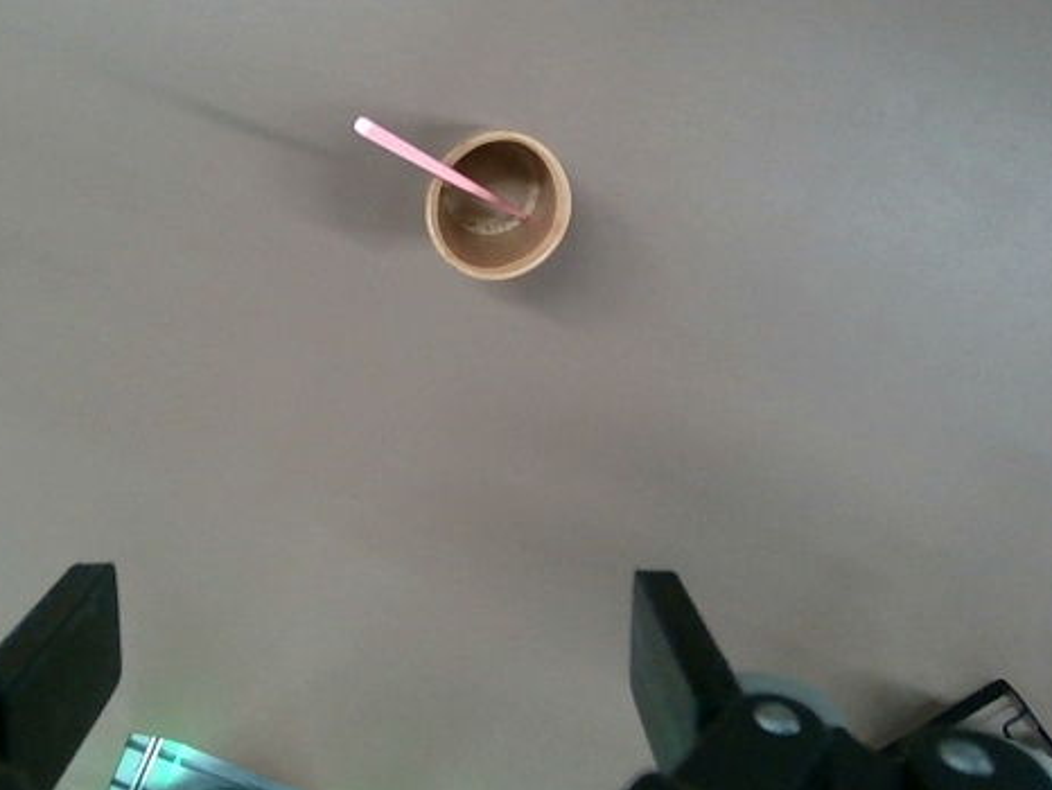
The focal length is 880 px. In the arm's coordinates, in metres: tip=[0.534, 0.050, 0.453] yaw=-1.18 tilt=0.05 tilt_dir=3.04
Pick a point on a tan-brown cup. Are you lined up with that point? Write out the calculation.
Tan-brown cup: at (484, 240)
Spot straight below the gripper: (434, 253)
Gap right in the image ≈ 0.033 m
Gap up in the image ≈ 0.012 m
Image right, in the arm's axes = (cos(yaw), sin(yaw)) = (cos(-1.18), sin(-1.18)) = (0.381, -0.925)
Image up, in the arm's axes = (-sin(yaw), cos(yaw)) = (0.925, 0.381)
Move = gap right * image right + gap up * image up = 0.033 * (0.381, -0.925) + 0.012 * (0.925, 0.381) = (0.024, -0.026) m
New position = tip + move = (0.534, 0.050) + (0.024, -0.026) = (0.558, 0.024) m
Distance to move = sqrt(0.024^2 + (-0.026)^2) = 0.035 m
Lined up (within 0.02 m)? 0.035 >= 0.02, so no
